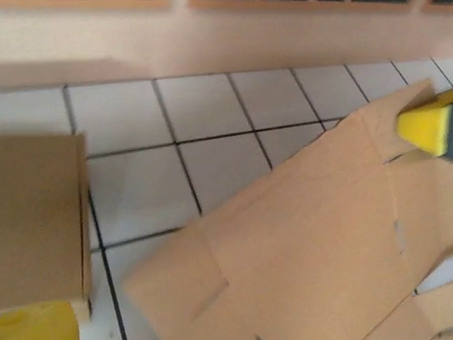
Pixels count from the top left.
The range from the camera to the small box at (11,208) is 305mm.
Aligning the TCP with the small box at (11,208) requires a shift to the left.
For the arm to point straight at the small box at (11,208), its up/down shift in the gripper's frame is 87mm down.
